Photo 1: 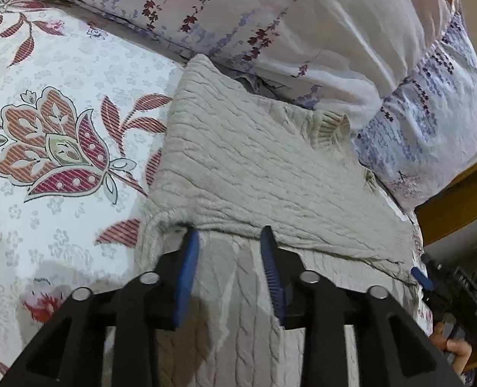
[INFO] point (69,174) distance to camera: 99 mm
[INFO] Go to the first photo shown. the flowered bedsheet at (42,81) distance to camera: 100 mm
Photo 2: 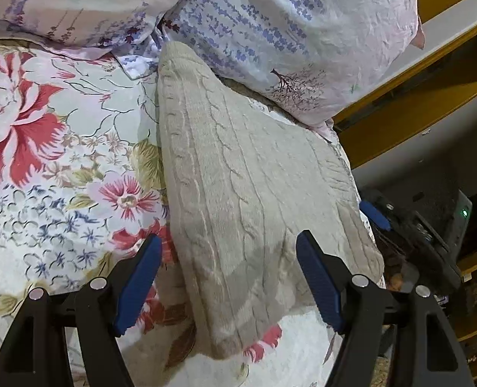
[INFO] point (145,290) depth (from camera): 87 mm
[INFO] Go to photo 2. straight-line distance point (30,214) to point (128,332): 83 mm
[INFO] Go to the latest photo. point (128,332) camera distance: 103 mm
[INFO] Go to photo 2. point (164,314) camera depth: 124 mm
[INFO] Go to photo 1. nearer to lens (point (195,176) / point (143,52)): point (195,176)
